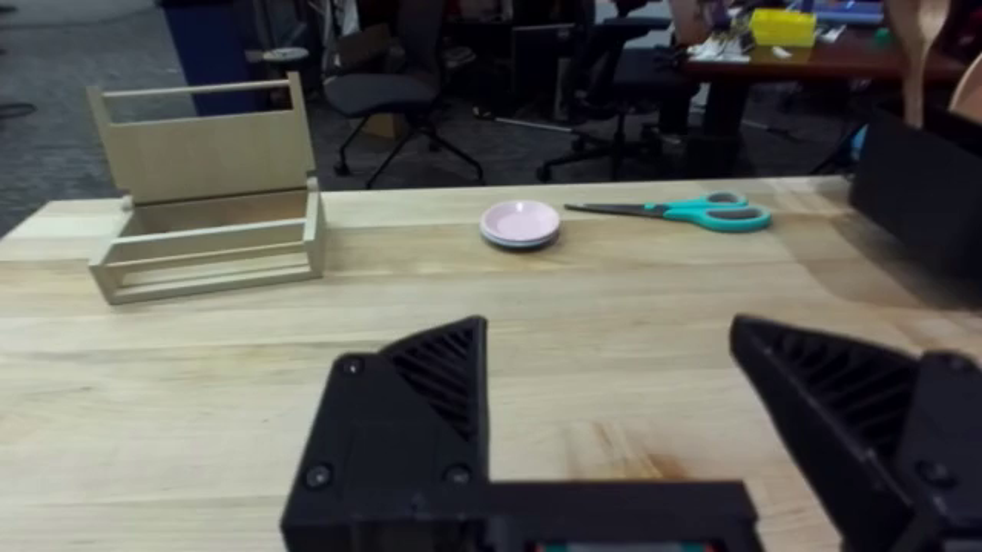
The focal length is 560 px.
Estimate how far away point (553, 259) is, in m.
0.53
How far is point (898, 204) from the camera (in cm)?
47.2
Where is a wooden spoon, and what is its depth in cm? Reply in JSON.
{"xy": [916, 62], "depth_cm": 45.2}
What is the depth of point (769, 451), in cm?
34.9
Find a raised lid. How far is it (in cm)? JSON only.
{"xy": [209, 155], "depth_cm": 55.3}
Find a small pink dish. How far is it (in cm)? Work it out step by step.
Position in the image: (522, 226)
Opposite edges: (481, 221), (559, 221)
Apparent span = 559 - 481 = 78 px
True span: about 7.9 cm
Distance from the camera = focal length * true span / apparent span = 560 * 7.9 / 78 = 56.7 cm
